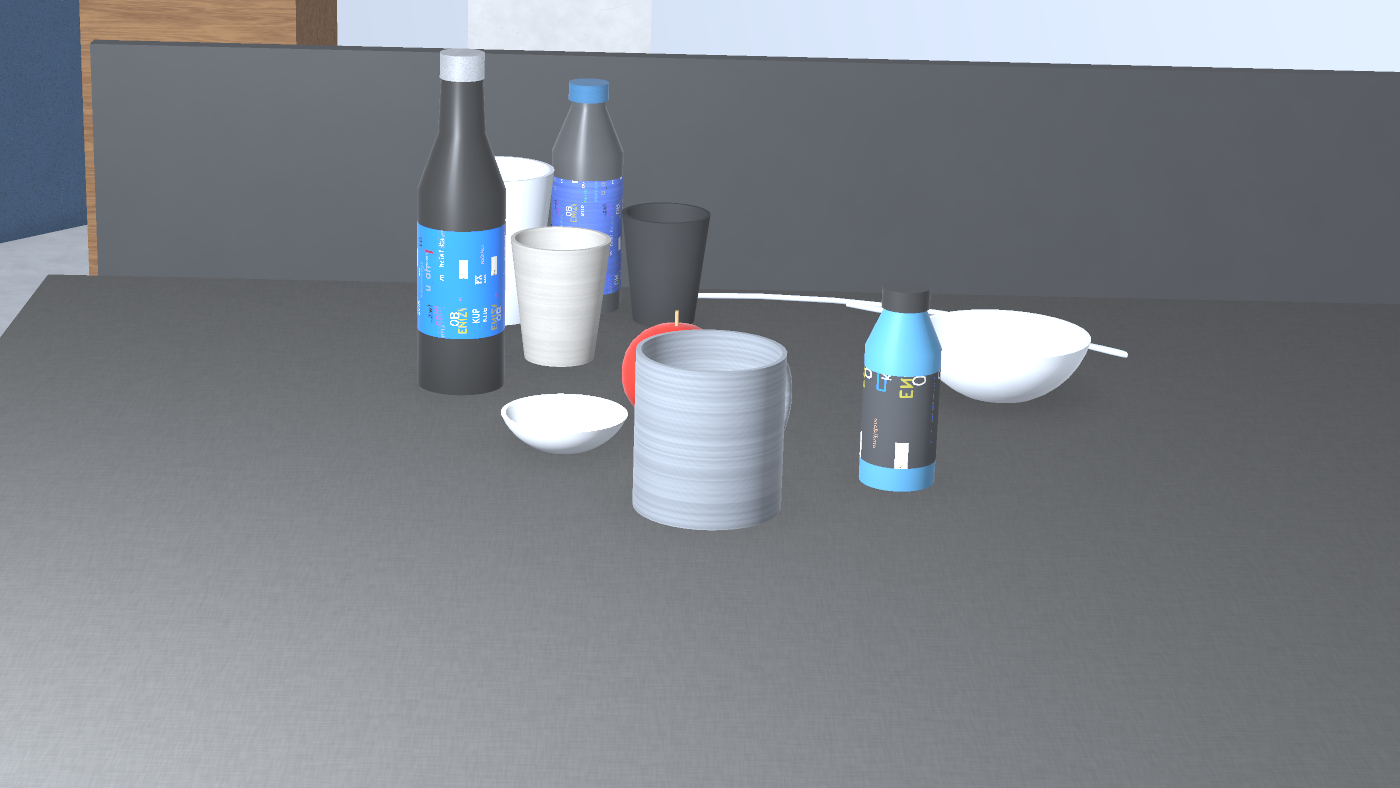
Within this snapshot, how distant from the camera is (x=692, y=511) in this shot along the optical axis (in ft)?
5.490

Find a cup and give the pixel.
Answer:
[664,260]

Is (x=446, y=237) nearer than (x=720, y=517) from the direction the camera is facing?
No

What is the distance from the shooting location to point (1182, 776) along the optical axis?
1365mm

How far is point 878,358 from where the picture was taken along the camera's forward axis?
1734mm

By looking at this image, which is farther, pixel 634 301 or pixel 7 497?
pixel 634 301

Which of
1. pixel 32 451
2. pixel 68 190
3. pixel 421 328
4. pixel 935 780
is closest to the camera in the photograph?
pixel 935 780

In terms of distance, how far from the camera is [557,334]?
1977mm

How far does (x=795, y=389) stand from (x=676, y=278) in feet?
0.558

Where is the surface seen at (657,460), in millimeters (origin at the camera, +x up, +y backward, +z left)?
(-40, -1675, 25)

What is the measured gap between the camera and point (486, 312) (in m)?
1.906

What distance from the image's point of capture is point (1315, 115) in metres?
2.443

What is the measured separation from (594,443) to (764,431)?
16.1 cm

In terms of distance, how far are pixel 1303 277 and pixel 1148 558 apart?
900 mm

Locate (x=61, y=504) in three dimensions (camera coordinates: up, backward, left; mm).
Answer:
(-66, -1686, 384)

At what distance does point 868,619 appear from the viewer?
1.548 m

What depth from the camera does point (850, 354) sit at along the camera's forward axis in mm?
2038

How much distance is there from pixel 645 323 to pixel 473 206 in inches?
9.93
